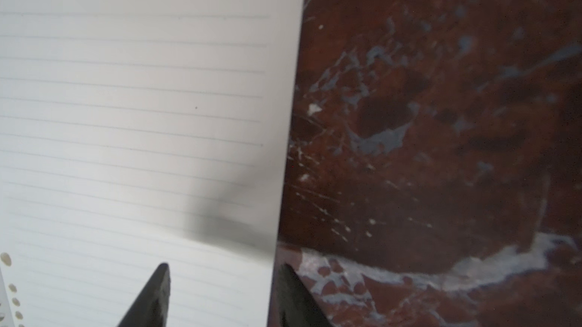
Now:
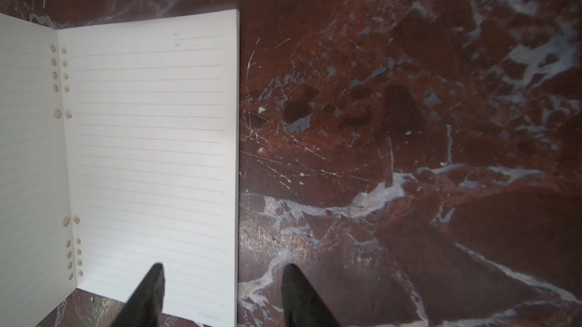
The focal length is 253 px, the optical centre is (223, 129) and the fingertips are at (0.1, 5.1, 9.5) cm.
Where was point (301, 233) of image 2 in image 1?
[354, 303]
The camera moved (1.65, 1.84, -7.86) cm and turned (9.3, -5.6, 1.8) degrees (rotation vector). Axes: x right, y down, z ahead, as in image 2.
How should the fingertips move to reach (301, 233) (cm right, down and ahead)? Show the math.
In image 1: (354, 303)
Lens distortion: small
With the camera's turn undone = (354, 303) rotated by (-9.3, 5.6, -1.8) degrees = (417, 381)
Shift in y = 381 - 233 = 148 px
Pixels from centre = 381 - 129 = 252 px
Depth = (focal length × move down - pixels from centre × move ahead) / shift = (253 × 1.84 - 252 × (-7.86)) / 148 = (465.52 - (-1980.72)) / 148 = 2446.24 / 148 = 16.5 cm
Right of the camera ≈ 5.1 cm
Down from the camera ≈ 6.4 cm
Offset = (right, down, depth) - fingertips = (5.1, 6.4, 16.5) - (0.1, 5.1, 9.5) = (5.0, 1.3, 7.0) cm
If I closed now, would that point be between the fingertips? no
